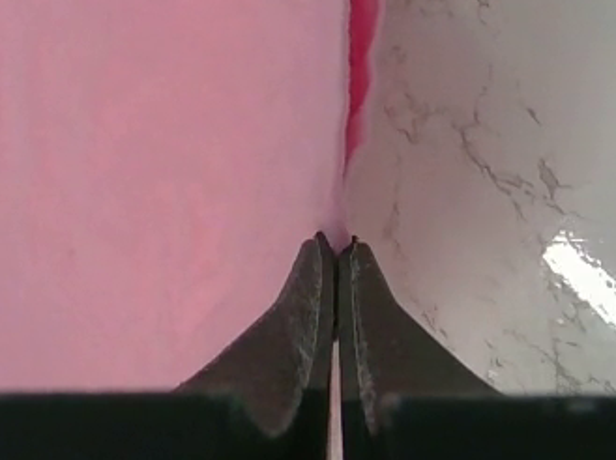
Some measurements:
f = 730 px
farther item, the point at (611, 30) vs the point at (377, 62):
The point at (377, 62).
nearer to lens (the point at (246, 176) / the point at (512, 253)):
The point at (512, 253).
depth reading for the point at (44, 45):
383 millimeters.
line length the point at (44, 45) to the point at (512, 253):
267 millimeters.
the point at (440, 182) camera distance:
266 millimeters.
